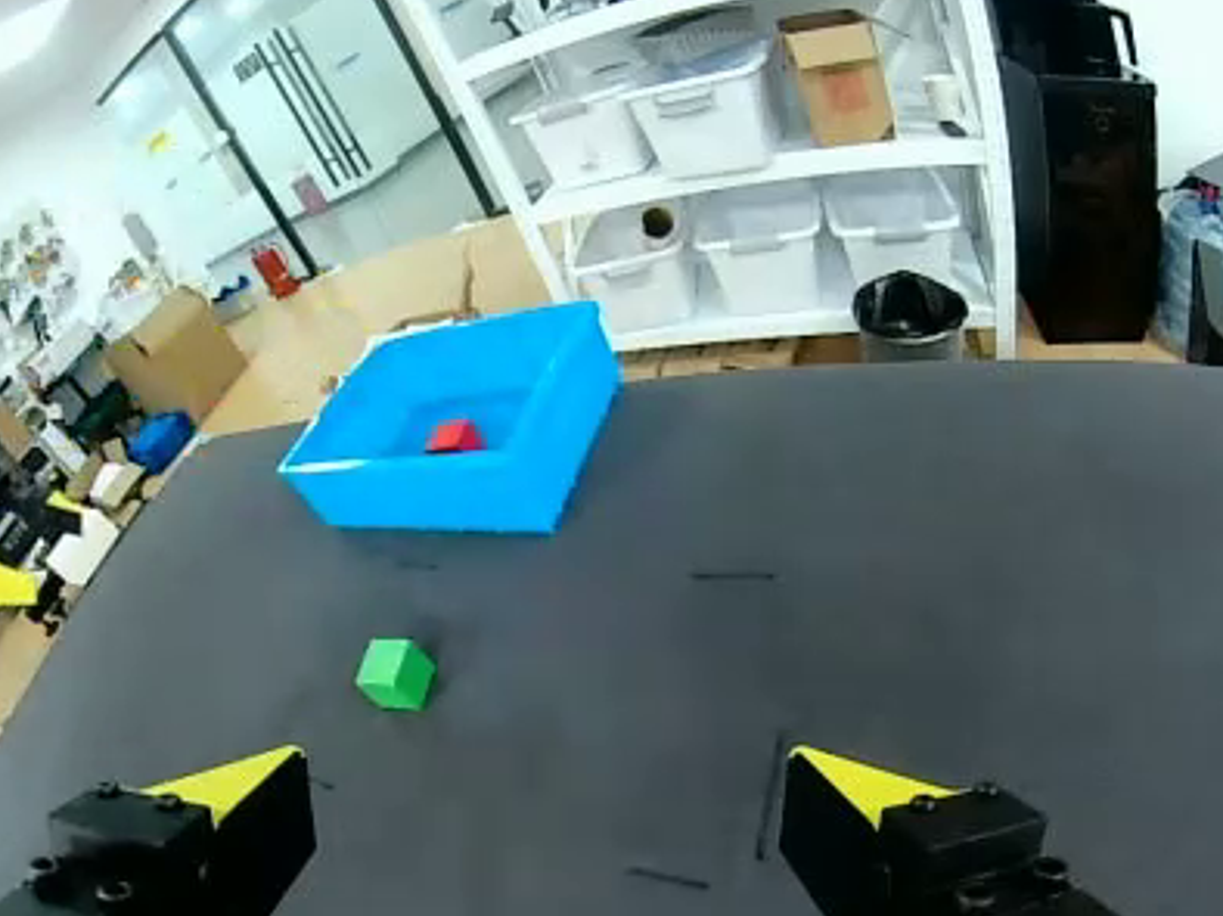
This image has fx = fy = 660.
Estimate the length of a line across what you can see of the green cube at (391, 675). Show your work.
True size ~ 4.7 cm
Edges: (355, 675), (436, 675)
Size in pixels = 436 - 355 = 81 px
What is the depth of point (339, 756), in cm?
35.7
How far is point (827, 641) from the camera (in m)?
0.294
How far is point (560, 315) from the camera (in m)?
0.469
